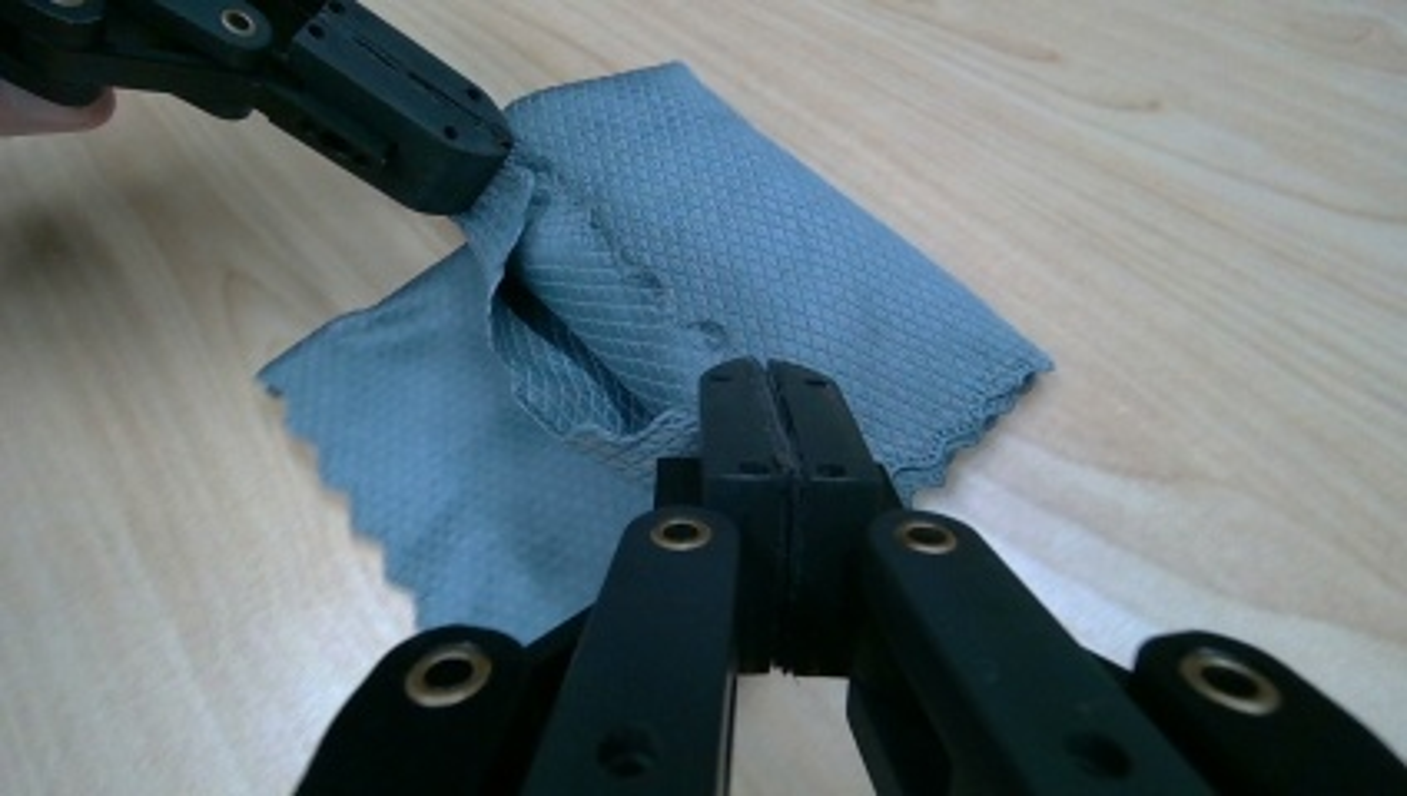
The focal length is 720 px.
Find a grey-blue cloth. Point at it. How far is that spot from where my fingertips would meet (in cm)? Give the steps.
Where the fingertips would meet: pixel (758, 453), depth ≈ 11.2 cm
Grey-blue cloth: pixel (665, 257), depth ≈ 15.0 cm
Ahead = object depth − fingertip depth = 15.0 − 11.2 = 3.8 cm
Right of the fingertips ≈ -1.6 cm
Down from the fingertips ≈ -3.8 cm
Straight-line distance = √(ahead² + right² + down²) = √(3.8² + (-1.6)² + (-3.8)²) = 5.6 cm
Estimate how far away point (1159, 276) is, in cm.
17.3
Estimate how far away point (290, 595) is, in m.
0.146
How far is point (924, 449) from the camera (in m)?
0.140
